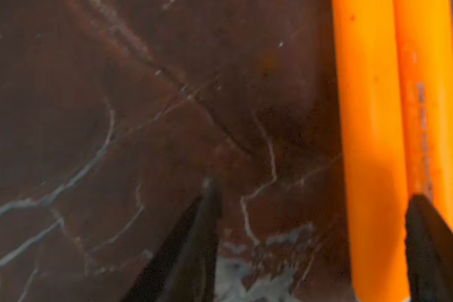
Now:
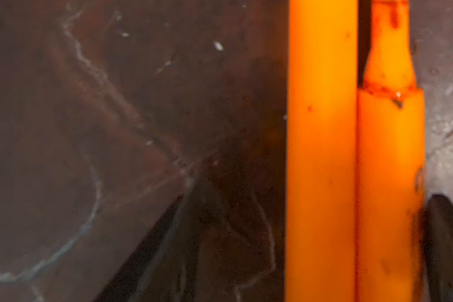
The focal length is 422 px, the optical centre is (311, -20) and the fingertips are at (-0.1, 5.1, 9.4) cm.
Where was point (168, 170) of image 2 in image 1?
[176, 97]
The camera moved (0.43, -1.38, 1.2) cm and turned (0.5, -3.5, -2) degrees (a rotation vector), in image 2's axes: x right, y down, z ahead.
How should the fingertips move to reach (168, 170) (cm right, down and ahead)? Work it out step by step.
In image 1: (176, 97)
Lens distortion: small
With the camera's turn undone = (176, 97) rotated by (-0.5, 3.5, 2) degrees = (200, 95)
Parallax in y = 95 - 170 = -75 px
Pixels from centre = 95 - (-20) = 115 px
Depth = (focal length * move down - pixels from centre * move ahead) / parallax = (422 * (-1.38) - 115 * 1.2) / (-75) = (-582.36 - 138) / (-75) = -720.36 / (-75) = 9.6 cm
Right of the camera: about -3.3 cm
Down from the camera: about 4.0 cm
Offset = (right, down, depth) - fingertips = (-3.3, 4.0, 9.6) - (-0.1, 5.1, 9.4) = (-3.2, -1.1, 0.2) cm
Would closing now pinch that exact spot? maybe
